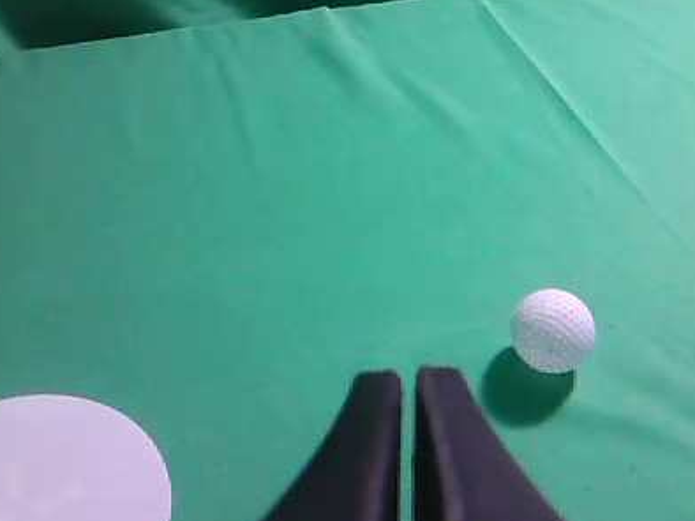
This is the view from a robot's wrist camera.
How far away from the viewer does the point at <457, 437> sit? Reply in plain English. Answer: It's roughly 9.7 centimeters from the lens.
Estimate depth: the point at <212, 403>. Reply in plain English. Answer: The point at <212, 403> sits about 42.1 centimeters away.
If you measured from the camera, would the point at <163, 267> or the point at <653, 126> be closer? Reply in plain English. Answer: The point at <163, 267> is nearer the lens.
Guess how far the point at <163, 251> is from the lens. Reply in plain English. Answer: The depth is 49.8 centimeters.
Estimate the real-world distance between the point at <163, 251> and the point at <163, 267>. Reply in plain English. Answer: Around 1.3 centimeters, point to point.
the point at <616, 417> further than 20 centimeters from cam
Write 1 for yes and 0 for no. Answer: 1
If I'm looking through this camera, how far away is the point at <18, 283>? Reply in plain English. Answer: Looks like 48.3 centimeters.
